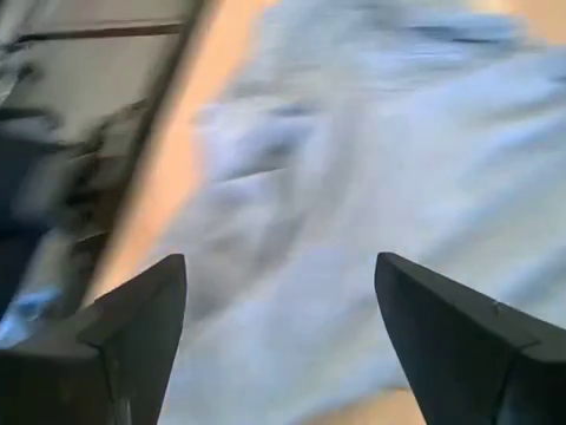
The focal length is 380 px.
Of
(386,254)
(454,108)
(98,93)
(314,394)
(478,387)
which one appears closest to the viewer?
(478,387)

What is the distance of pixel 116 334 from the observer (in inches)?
2.34

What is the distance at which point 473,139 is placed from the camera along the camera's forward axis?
0.263 m

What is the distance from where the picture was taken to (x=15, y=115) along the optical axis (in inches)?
67.54

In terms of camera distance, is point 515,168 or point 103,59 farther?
point 103,59

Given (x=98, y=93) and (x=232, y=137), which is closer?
(x=232, y=137)

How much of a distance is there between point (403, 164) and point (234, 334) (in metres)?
0.155

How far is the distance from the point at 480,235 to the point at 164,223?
0.201m

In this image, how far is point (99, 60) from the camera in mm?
1813

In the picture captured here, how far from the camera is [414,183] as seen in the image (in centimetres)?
25.4

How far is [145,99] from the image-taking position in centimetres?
32.9

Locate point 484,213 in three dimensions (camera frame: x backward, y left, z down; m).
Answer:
(-0.237, -0.118, 0.000)

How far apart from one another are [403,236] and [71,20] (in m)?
2.446

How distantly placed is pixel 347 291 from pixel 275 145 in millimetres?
120

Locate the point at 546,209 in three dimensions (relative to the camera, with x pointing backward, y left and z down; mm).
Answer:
(-232, -149, -2)

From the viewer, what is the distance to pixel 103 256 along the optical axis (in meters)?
0.259

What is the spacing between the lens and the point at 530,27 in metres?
0.304

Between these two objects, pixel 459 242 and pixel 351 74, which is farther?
pixel 351 74

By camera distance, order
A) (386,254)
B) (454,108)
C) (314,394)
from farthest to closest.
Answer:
(454,108)
(314,394)
(386,254)

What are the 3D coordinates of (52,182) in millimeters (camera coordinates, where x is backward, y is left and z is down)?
(-235, 151, -20)

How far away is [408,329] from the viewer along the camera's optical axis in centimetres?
9.1

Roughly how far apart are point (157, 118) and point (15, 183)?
0.415ft

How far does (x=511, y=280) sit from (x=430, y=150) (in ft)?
0.310
